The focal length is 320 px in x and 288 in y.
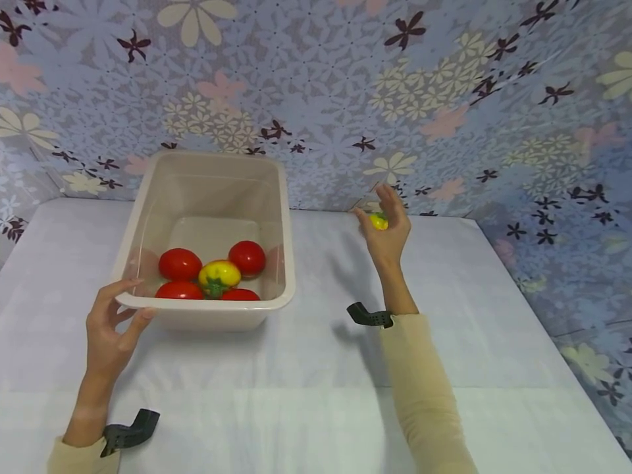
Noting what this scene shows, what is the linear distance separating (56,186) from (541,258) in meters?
1.00

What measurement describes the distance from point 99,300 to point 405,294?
416 mm

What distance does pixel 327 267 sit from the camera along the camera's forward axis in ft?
2.16

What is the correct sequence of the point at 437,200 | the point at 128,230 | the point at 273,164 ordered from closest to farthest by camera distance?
the point at 128,230, the point at 273,164, the point at 437,200

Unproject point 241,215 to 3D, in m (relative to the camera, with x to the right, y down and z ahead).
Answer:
(-0.157, -0.050, 0.659)

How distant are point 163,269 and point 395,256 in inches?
15.09

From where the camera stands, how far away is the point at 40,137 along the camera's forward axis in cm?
46.4

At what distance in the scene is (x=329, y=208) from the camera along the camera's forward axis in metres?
0.76

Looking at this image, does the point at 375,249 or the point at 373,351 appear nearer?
the point at 375,249

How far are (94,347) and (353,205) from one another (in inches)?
23.23

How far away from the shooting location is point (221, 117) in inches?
18.54

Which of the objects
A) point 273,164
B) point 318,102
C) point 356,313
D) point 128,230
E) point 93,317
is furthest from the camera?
point 273,164

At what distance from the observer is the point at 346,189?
681 mm

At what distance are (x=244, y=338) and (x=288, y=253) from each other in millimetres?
198

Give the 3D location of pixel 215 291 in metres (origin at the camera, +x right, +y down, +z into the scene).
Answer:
(-0.167, 0.100, 0.511)

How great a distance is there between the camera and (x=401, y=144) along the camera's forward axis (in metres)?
0.56

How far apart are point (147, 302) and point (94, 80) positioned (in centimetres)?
33.9

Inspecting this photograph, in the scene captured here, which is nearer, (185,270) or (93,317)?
(93,317)

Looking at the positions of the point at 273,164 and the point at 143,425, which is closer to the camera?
the point at 143,425

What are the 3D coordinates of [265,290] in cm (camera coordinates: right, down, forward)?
(-9.0, 10.7, 56.7)

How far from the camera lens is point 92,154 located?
0.51m

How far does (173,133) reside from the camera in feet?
1.62

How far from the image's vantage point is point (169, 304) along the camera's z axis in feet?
1.19
